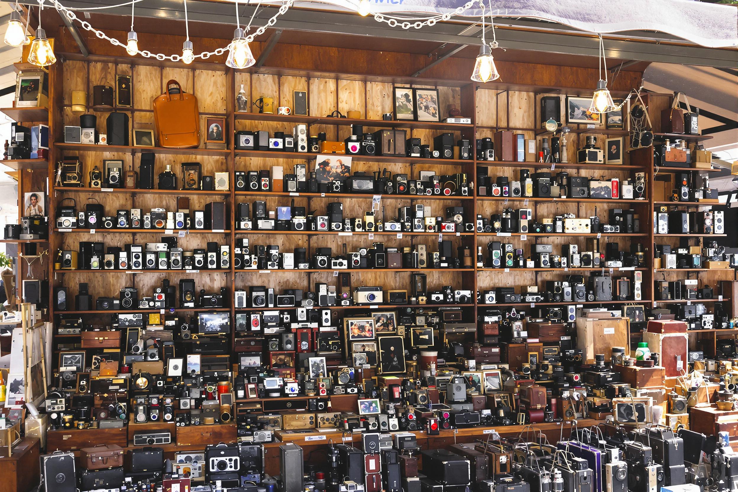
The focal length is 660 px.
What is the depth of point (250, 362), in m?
6.12
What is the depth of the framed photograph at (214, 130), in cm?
630.1
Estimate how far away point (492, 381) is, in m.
6.32
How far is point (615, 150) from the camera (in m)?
7.62
